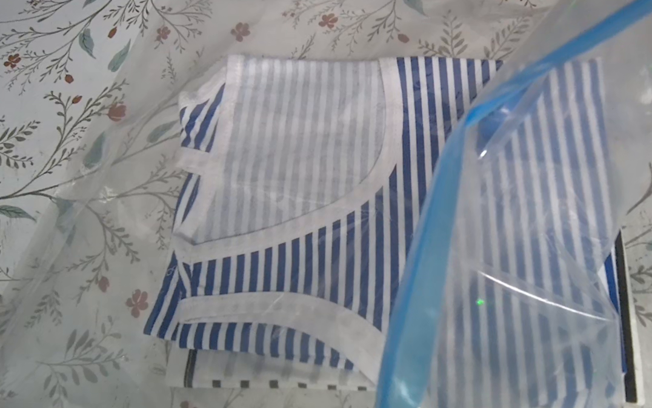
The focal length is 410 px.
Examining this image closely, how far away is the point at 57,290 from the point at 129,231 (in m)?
0.06

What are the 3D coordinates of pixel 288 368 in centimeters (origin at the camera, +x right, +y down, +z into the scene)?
(-2.2, 9.6, 25.7)

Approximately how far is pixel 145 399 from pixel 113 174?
0.16m

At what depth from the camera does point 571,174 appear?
22.6 cm

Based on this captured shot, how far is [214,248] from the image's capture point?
29.5 centimetres

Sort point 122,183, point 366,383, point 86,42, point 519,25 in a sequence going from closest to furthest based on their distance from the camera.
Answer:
point 366,383 < point 519,25 < point 122,183 < point 86,42

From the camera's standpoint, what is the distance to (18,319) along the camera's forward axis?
318 mm

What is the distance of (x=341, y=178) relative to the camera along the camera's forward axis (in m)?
0.29

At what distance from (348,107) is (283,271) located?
0.12 m

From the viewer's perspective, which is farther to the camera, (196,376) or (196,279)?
(196,279)

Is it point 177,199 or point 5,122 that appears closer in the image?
point 177,199

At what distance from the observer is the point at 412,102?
0.944 feet

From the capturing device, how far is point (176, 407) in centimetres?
26.9

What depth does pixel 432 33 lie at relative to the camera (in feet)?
1.01

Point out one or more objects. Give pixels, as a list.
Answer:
- blue zip strip (411,284)

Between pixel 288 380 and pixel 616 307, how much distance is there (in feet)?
0.64

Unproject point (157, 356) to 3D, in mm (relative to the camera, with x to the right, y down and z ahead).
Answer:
(-108, 94, 282)

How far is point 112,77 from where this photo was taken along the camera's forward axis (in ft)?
1.21
